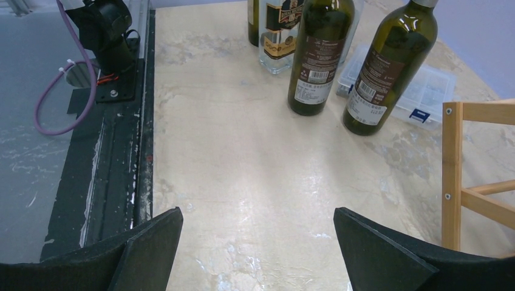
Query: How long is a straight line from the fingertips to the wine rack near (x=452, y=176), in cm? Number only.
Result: 28.0
